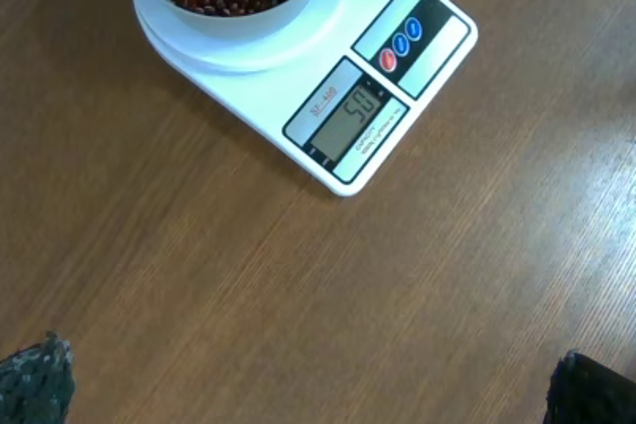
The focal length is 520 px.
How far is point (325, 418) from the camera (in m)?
0.310
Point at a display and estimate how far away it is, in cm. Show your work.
Position in the image: (352, 117)
Endpoints: (323, 151), (371, 93)
Span in pixels = √((371 − 323)² + (151 − 93)²) = 75 px
Physical span ≈ 5.1 cm
Depth = focal length × physical span ÷ span in pixels = 520 × 5.1 ÷ 75 = 35.4 cm
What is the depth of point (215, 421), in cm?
30.8
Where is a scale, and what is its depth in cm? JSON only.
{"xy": [329, 84], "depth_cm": 33.3}
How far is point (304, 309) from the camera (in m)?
0.323
